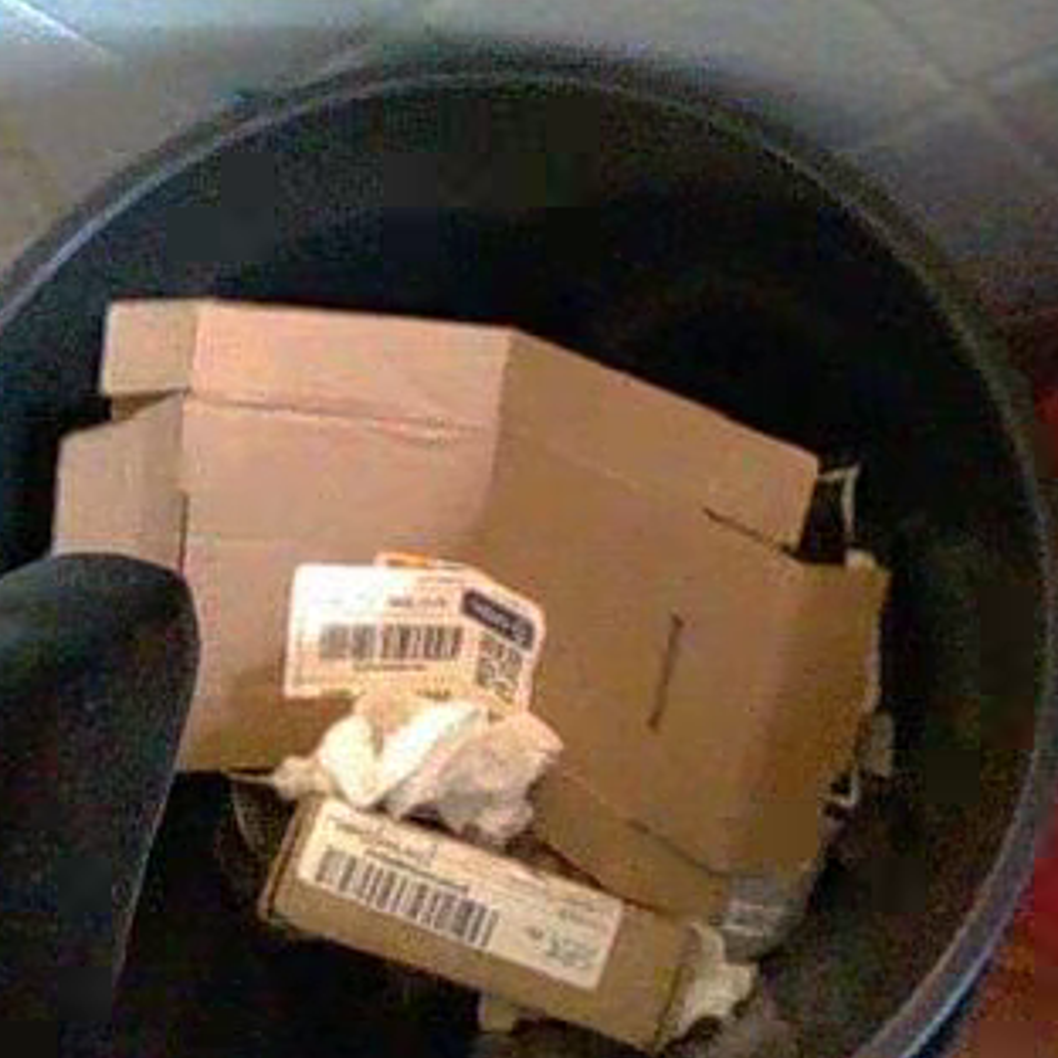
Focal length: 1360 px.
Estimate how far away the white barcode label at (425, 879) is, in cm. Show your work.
Physical size: about 9.9 cm
Endpoints: (309, 837), (608, 946)
Apparent size = sqrt((608 - 309)^2 + (946 - 837)^2) = 318 px
Depth = focal length * physical size / apparent size = 1360 * 9.9 / 318 = 42.3 cm
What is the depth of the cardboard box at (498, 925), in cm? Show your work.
Physical size: about 13.2 cm
Endpoints: (284, 852), (681, 989)
Apparent size = sqrt((681 - 284)^2 + (989 - 852)^2) = 420 px
Depth = focal length * physical size / apparent size = 1360 * 13.2 / 420 = 42.7 cm
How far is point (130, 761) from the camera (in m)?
0.089
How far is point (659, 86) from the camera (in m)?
0.366
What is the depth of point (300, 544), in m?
0.445
